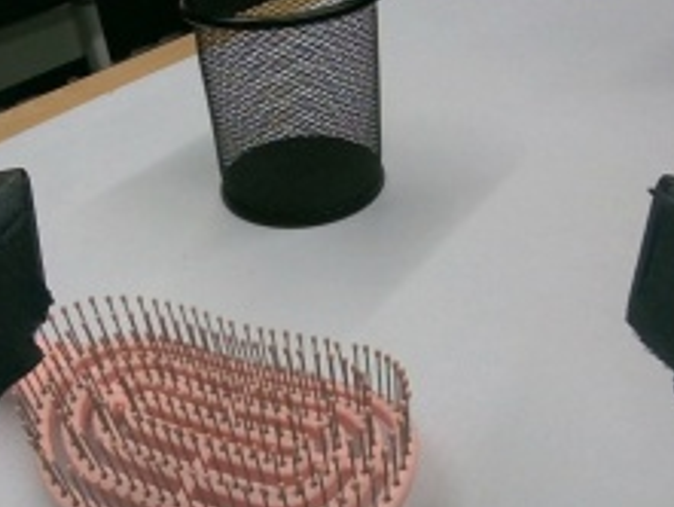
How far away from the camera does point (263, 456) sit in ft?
0.631

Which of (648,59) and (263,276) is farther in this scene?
(648,59)

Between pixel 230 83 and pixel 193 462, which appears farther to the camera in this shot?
pixel 230 83

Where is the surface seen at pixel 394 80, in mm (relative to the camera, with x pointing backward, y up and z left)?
(-441, 115, -38)

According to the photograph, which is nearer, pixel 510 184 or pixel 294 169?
pixel 294 169

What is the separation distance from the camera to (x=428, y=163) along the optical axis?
35.0cm

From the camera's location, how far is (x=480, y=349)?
24.1 centimetres

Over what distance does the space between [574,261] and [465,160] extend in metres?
0.094

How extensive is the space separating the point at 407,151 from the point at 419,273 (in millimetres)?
106

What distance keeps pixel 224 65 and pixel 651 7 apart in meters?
0.396

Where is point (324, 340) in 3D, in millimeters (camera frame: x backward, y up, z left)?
(-246, -32, 5)

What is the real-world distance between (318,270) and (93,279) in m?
0.100

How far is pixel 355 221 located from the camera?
1.021ft

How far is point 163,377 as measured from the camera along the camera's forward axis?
0.721ft

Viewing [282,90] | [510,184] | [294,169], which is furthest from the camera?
[510,184]

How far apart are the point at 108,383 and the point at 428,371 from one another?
0.108 meters

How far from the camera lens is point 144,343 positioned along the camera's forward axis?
0.758ft

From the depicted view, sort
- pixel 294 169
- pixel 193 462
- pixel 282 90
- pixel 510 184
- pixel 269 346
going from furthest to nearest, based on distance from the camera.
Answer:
pixel 510 184, pixel 294 169, pixel 282 90, pixel 269 346, pixel 193 462

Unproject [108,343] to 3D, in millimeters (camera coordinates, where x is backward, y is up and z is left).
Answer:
(-225, -31, 79)

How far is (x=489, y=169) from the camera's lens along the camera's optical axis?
340 mm

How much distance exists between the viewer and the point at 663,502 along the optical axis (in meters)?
0.189

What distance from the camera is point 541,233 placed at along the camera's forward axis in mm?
294

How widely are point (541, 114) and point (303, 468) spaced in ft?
0.894
